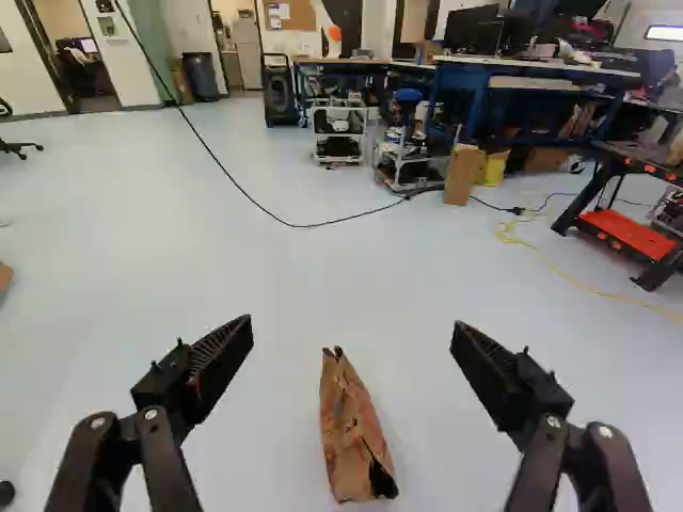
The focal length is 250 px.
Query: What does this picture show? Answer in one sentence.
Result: It shows a workshop with a pale floor, where two black gripper jaws frame a torn brown paper item, with cords, carts and blue workbenches in the background.
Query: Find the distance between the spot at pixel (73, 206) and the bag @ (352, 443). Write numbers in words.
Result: two hundred fifty-nine centimetres
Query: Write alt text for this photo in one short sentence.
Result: A robot gripper's open jaws above a crumpled brown paper item on a workshop floor.
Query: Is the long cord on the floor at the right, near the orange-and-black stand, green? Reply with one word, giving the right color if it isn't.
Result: Yellow
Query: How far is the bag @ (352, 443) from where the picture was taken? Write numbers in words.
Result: fifty-nine centimetres
